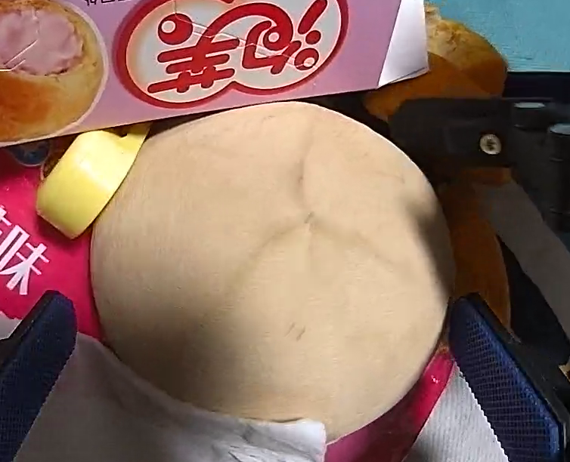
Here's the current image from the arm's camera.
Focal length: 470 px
Depth reading at the spot at pixel [104, 401]? around 110 mm
The spot at pixel [560, 408] is how far from the camera? around 70 mm
Can you tell how far the spot at pixel [289, 210] is from the camera? around 98 mm
What's the range from the camera to the spot at pixel [285, 72]? around 112 mm
depth of the spot at pixel [24, 406] around 79 mm
Which is at less depth: the spot at pixel [406, 396] or the spot at pixel [312, 233]? the spot at pixel [312, 233]
